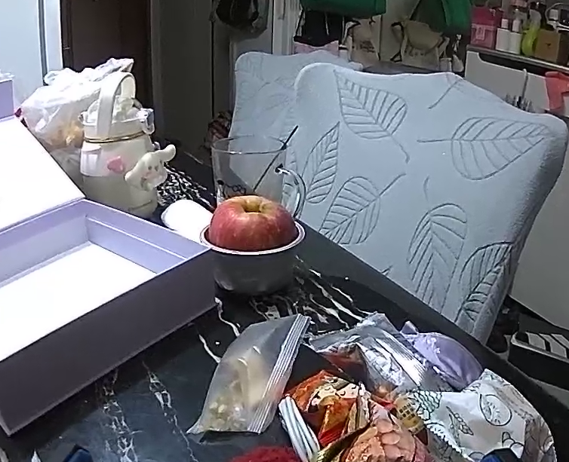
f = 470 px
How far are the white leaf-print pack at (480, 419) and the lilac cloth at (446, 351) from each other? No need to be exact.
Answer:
Roughly 7 cm.
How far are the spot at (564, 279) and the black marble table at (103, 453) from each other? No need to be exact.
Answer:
Roughly 166 cm.
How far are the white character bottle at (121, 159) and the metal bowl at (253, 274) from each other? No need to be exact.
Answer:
Roughly 24 cm.
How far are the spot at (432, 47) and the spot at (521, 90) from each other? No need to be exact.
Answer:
Roughly 106 cm.
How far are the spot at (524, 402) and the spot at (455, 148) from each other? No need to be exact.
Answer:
Roughly 38 cm.
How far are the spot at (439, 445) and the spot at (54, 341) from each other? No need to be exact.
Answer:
Roughly 25 cm.
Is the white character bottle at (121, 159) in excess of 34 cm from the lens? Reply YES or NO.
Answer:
YES.
